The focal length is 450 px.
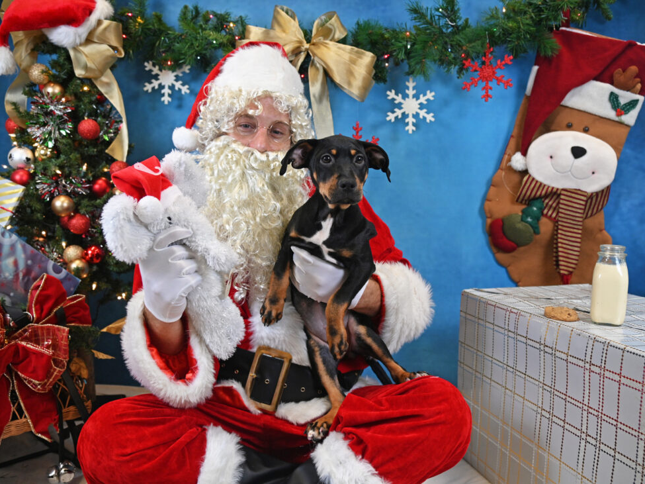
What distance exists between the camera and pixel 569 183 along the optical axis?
2.39 m

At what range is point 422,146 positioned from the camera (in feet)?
8.35

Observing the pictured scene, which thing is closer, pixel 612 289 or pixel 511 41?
pixel 612 289

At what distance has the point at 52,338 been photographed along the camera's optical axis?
69.5 inches

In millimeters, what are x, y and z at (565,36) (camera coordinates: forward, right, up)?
(2310, 1255, 1060)

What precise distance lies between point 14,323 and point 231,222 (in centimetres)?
96

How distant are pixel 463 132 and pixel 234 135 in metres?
1.42

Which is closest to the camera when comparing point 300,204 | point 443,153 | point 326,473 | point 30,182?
point 326,473

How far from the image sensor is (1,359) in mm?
1630

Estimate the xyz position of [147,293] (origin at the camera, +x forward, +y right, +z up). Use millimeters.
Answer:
(1306, -506, -149)

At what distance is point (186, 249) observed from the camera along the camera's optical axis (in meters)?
1.25

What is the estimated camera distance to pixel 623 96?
231cm

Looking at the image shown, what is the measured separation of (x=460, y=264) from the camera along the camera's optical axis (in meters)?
2.60

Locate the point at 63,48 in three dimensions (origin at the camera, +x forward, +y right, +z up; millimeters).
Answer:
(2115, -1211, 906)

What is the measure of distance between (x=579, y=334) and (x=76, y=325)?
1937mm

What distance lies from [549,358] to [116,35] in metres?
2.34

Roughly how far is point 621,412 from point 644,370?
155mm

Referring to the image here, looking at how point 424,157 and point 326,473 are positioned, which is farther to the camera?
point 424,157

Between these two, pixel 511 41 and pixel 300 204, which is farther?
pixel 511 41

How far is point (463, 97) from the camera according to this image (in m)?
2.51

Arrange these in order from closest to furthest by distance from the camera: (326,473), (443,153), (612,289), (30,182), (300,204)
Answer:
(326,473) → (612,289) → (300,204) → (30,182) → (443,153)

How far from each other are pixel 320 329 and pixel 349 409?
30cm

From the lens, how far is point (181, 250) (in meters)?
1.23
